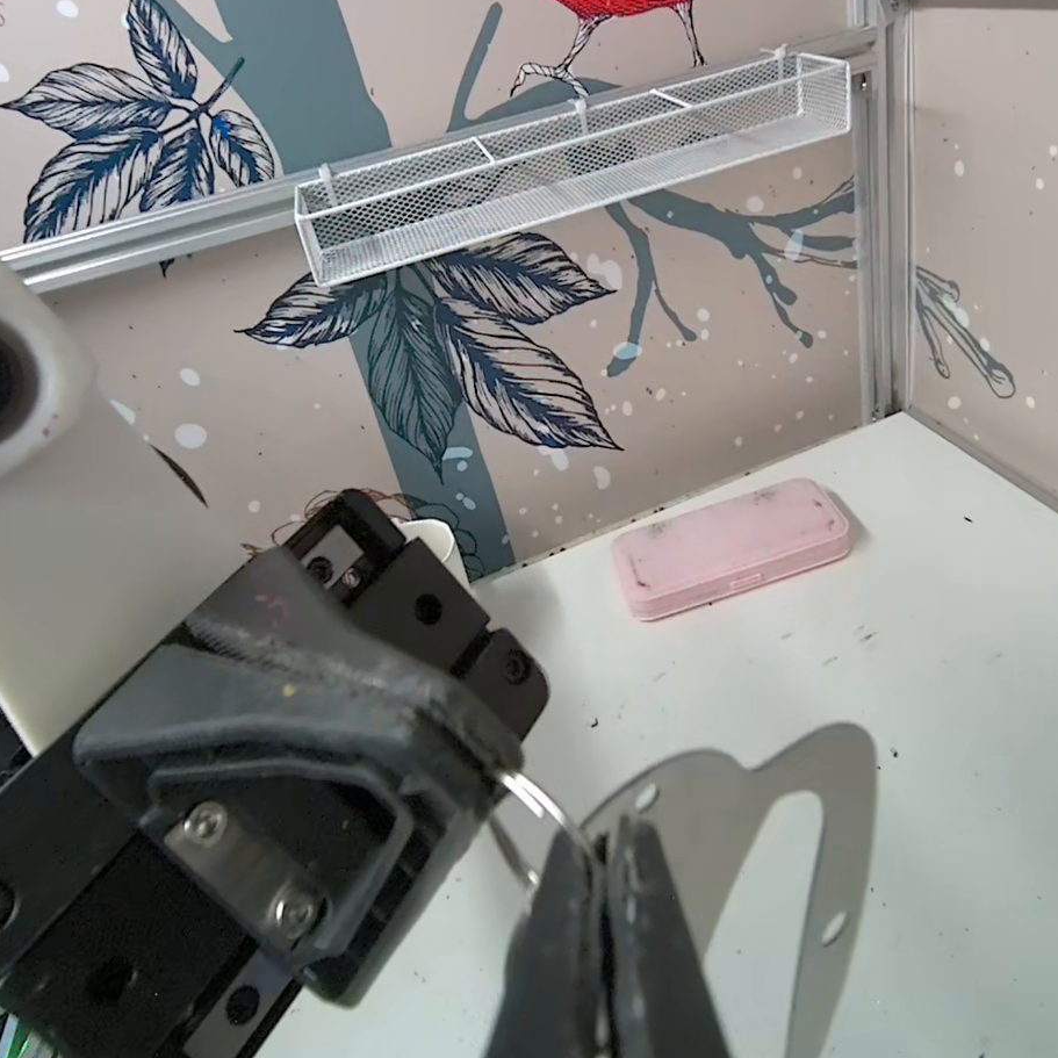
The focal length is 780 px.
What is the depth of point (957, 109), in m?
0.696
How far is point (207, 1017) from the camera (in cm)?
14.1
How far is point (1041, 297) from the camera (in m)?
0.680
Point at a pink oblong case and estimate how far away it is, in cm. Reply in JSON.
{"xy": [768, 534], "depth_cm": 69.1}
